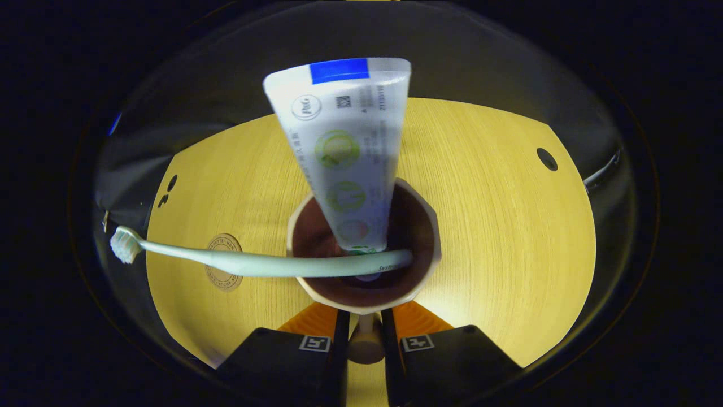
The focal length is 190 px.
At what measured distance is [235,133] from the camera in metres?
0.291

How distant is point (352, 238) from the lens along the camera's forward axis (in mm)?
106

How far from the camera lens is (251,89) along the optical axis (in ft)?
0.644

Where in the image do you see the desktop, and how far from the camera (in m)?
(497, 226), 0.161 m

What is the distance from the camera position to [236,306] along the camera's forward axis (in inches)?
6.24

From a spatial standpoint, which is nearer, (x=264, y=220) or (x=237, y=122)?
(x=264, y=220)

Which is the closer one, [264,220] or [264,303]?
[264,303]

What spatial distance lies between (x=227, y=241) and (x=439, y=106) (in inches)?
15.86

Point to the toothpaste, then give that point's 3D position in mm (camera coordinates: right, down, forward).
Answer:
(344,152), at (-6, -22, 62)

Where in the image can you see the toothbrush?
(254,263)

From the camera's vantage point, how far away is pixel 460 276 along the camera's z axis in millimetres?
149

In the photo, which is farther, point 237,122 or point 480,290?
point 237,122

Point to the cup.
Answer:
(320, 232)

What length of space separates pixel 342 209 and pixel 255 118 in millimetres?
376

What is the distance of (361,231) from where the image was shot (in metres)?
0.100

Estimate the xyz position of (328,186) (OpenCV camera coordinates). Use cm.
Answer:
(-1.4, -1.0, 7.5)

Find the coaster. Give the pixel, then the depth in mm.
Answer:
[225, 284], 172 mm

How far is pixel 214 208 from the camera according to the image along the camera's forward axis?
0.721 ft

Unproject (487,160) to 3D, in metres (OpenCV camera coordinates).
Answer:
(0.166, -0.072, 0.193)

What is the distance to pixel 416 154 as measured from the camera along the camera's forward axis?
20.8cm

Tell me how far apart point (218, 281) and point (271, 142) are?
0.255 metres

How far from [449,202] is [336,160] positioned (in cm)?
15.5
